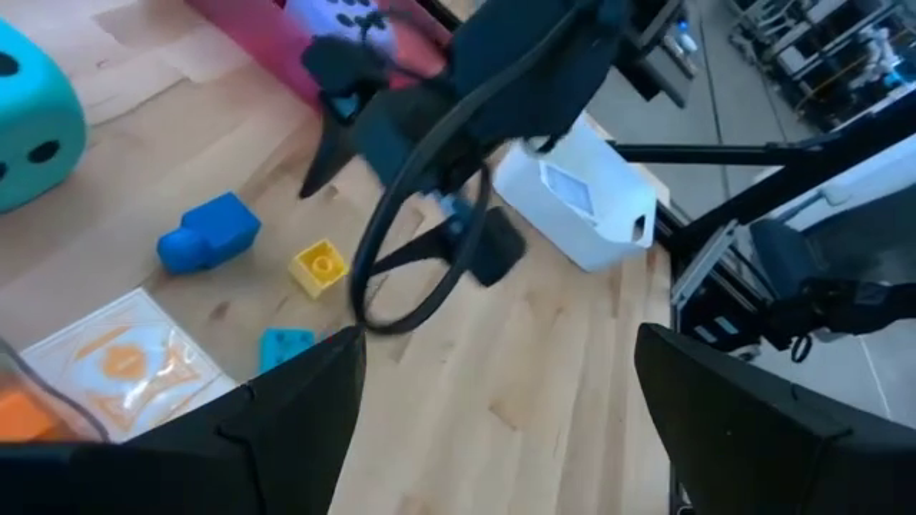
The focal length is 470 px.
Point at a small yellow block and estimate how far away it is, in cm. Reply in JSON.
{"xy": [319, 266], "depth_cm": 35.0}
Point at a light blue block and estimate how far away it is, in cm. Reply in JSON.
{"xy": [43, 122], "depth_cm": 24.4}
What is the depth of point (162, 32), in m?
0.390
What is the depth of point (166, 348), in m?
0.265
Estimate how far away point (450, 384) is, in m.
0.385
